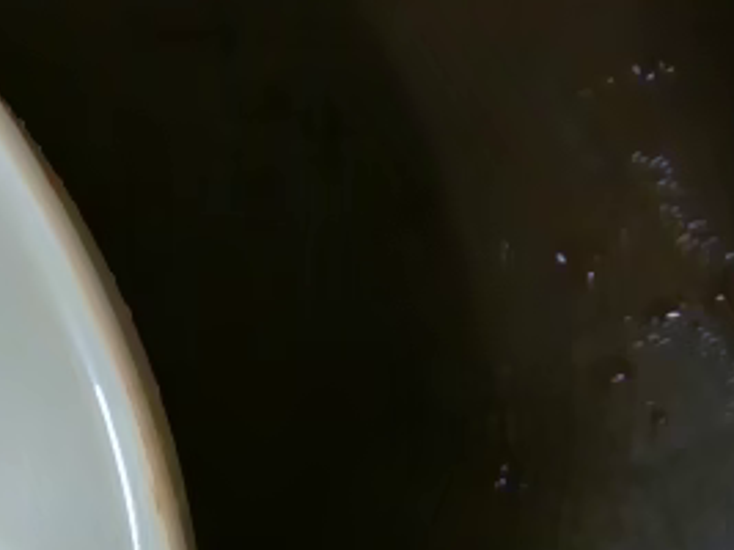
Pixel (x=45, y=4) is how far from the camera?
Around 0.090 meters
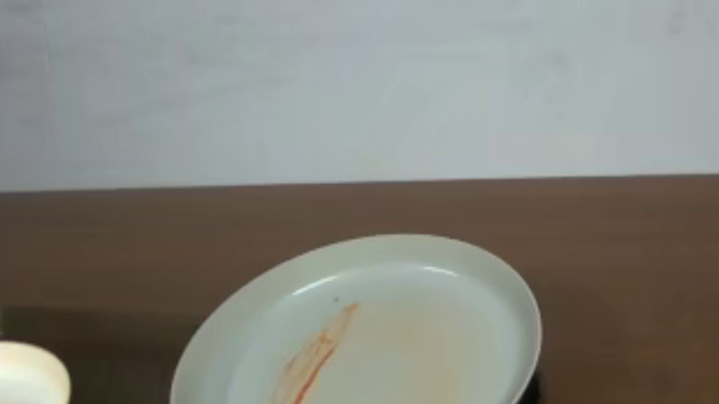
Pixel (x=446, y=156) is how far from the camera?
Around 0.638 meters
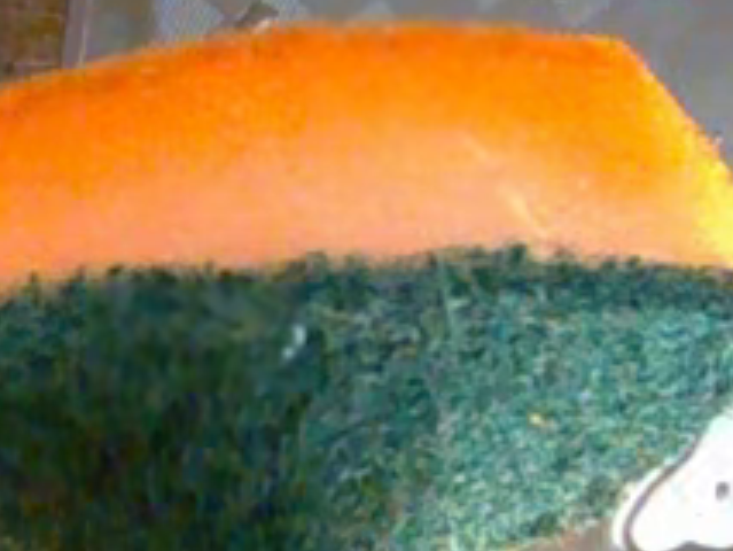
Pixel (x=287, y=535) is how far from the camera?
Around 0.069 meters
